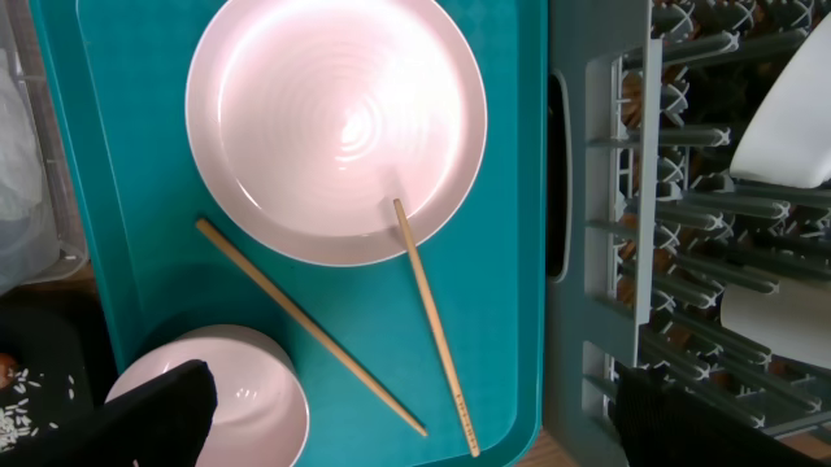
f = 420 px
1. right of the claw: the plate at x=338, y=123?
no
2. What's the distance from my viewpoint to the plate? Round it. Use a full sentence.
The scene depth at the plate is 0.28 meters.
